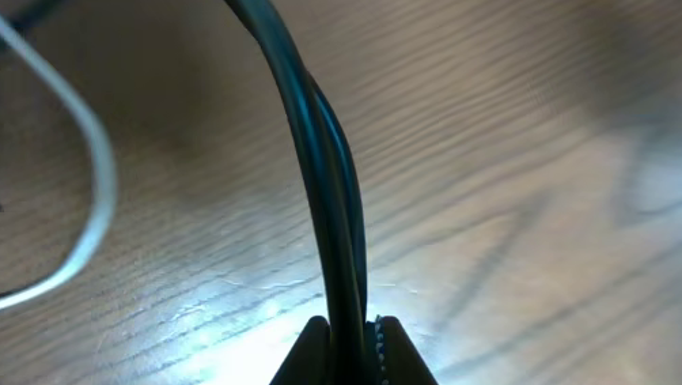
Which one is less deep in the scene, the spot at column 529, row 113 or the spot at column 227, row 70? the spot at column 227, row 70
how far is the spot at column 37, row 112 from the spot at column 178, row 163 in real life ~0.051 metres
At what distance from the camera does the spot at column 500, row 49 appear? ~0.205 metres
Compare the spot at column 37, row 112 with the spot at column 279, row 361: which one is closer to the camera? the spot at column 37, row 112
Depth estimate for the spot at column 117, row 382, please. ~0.173 metres
Distance, the spot at column 529, row 113 to the spot at column 279, row 361? ~0.162 metres
